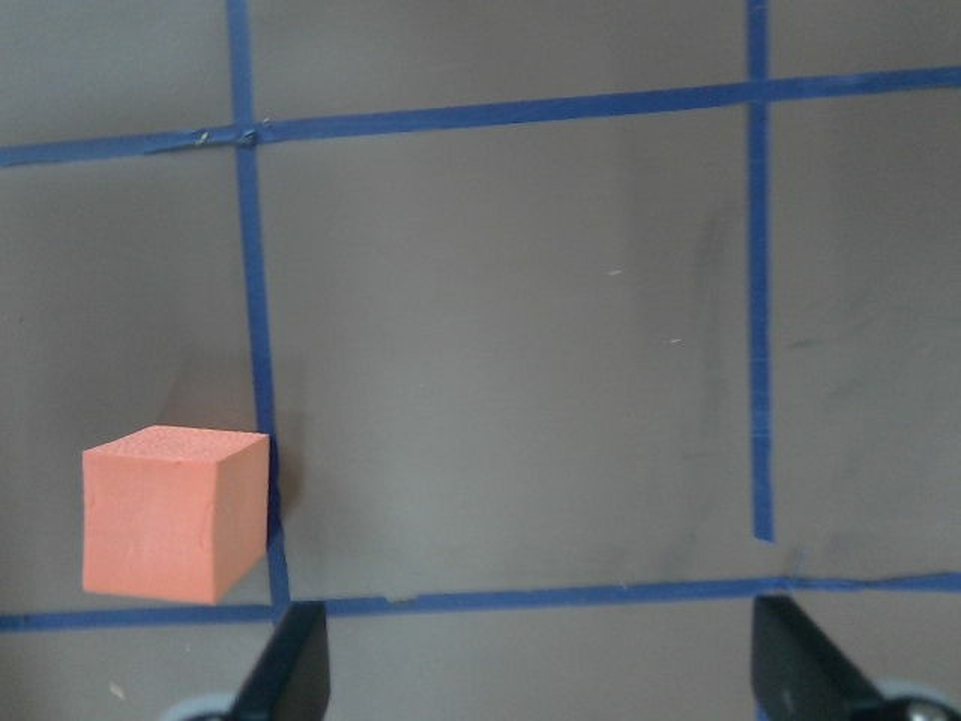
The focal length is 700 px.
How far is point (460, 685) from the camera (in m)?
0.355
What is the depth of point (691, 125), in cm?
32.1
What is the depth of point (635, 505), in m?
0.341
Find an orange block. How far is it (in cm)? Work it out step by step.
Pixel: (174, 496)
Edges: (84, 510), (265, 517)
Size in the image = √((265 - 84)² + (517 - 510)²) = 181 px
Actual size ≈ 7.9 cm
Depth = focal length × actual size / size in the image = 700 × 7.9 / 181 = 30.6 cm
